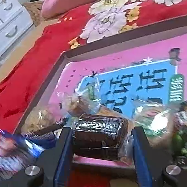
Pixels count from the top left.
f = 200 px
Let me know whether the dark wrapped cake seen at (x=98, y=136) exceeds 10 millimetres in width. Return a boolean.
true
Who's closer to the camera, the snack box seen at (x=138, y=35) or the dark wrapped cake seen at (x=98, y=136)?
dark wrapped cake
